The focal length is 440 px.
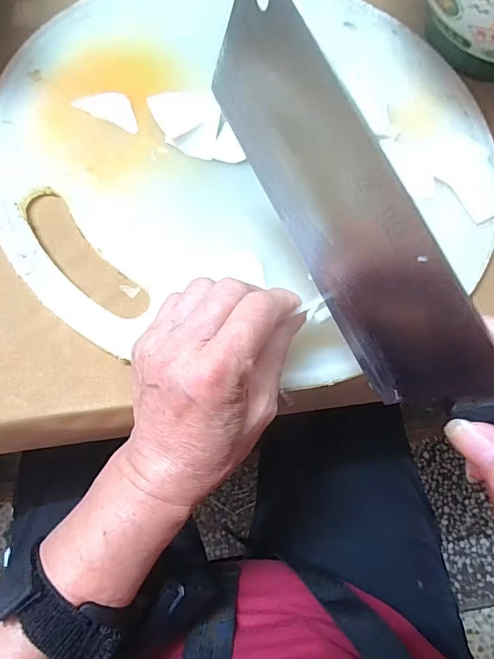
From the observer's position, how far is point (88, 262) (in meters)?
0.269

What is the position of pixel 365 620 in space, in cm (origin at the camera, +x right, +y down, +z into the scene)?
(7.3, 18.0, 26.0)

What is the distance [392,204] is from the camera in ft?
0.514

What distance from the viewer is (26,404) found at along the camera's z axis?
0.235m

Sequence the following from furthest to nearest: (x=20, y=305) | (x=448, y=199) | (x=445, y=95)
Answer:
(x=445, y=95) > (x=448, y=199) > (x=20, y=305)

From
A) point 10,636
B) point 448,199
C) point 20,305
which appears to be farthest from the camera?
point 448,199

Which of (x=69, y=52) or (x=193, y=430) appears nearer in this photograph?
(x=193, y=430)

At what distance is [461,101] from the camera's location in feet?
1.135

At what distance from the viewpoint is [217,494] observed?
90.7 centimetres

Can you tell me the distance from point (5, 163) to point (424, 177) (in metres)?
0.278

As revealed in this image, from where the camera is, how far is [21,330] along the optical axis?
0.823ft

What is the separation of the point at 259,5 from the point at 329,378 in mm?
174

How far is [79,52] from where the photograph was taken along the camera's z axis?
323 mm

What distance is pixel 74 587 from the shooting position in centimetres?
18.9

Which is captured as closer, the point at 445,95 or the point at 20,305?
the point at 20,305

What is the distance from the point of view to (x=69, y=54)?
32.2 cm

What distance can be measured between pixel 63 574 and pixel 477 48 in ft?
1.436

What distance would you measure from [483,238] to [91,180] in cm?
26.3

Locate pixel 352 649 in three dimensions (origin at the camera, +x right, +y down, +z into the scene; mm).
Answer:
(60, 181, 237)

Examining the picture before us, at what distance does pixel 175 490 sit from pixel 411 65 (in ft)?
1.184

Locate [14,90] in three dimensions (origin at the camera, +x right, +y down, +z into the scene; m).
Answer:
(-0.159, -0.162, 0.306)

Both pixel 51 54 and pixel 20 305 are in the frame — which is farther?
pixel 51 54

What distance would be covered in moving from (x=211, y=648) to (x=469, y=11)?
42.8 centimetres
